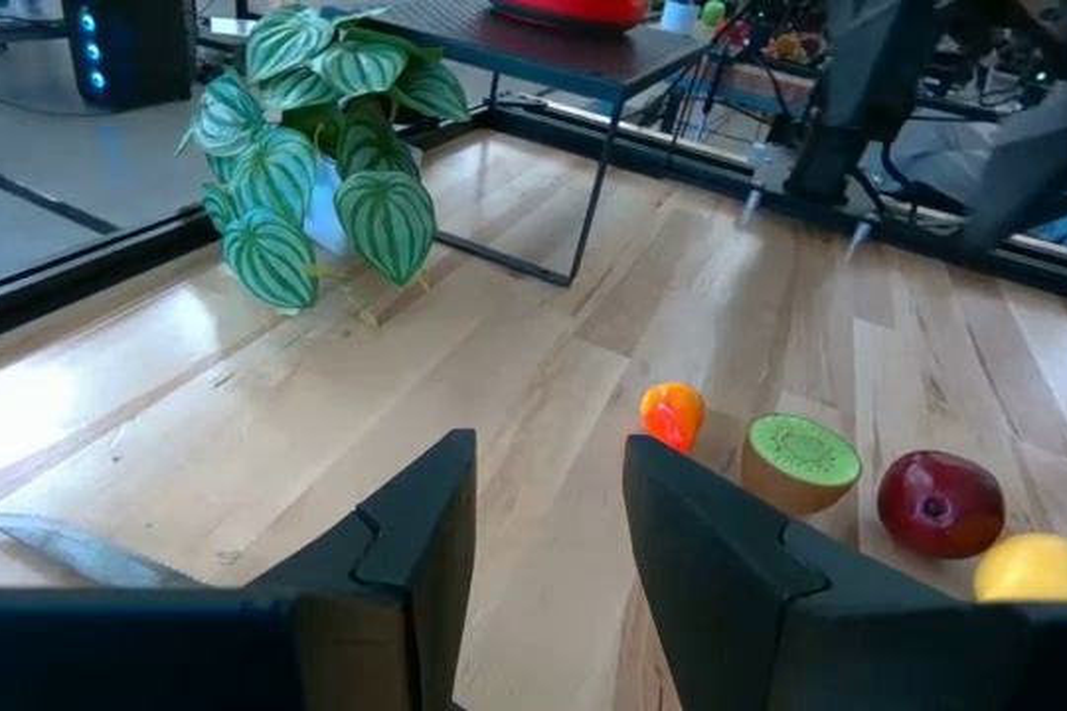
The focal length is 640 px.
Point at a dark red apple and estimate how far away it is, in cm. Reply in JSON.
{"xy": [939, 494], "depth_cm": 27.4}
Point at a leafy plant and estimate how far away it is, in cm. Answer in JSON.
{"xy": [334, 72], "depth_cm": 35.8}
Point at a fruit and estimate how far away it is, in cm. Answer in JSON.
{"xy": [799, 461], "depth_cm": 28.4}
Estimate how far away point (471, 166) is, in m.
0.631
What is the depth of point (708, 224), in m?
0.608
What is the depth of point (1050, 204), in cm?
20.9
